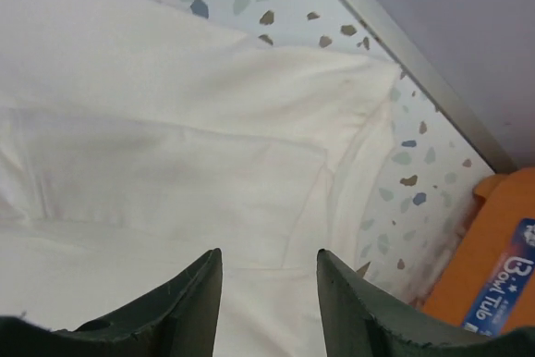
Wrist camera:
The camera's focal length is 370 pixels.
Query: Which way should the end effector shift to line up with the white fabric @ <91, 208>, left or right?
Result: left
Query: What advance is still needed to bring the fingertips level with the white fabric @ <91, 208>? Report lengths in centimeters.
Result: 8.0 centimeters
